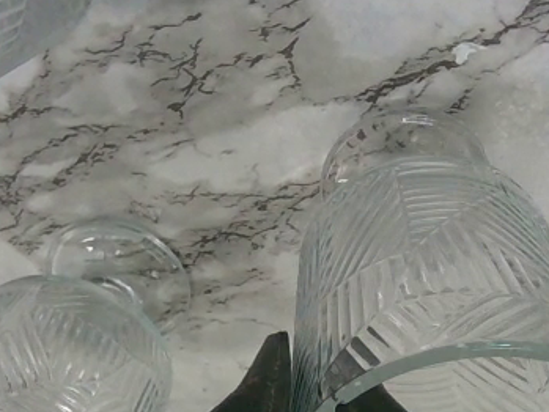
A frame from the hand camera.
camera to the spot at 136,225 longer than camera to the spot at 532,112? yep
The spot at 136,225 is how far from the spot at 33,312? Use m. 0.067 meters
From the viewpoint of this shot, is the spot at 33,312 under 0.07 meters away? nope
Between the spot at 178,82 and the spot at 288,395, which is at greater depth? the spot at 178,82
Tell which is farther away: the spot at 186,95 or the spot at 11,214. the spot at 11,214
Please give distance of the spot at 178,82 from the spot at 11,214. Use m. 0.087 meters
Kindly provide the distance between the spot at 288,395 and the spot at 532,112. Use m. 0.132 meters
